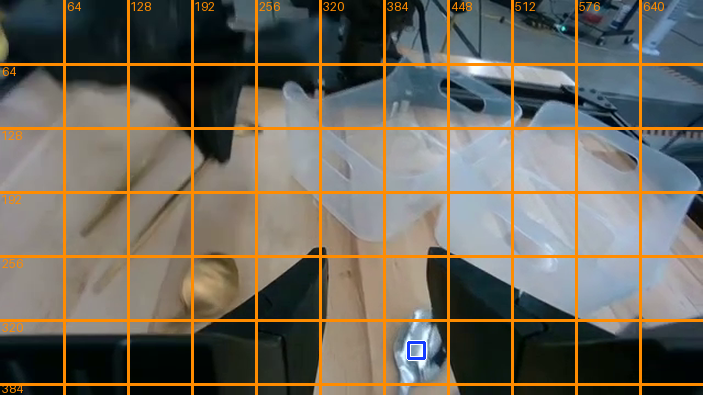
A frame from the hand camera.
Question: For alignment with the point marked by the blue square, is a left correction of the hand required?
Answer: No

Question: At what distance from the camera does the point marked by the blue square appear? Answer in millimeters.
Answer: 227

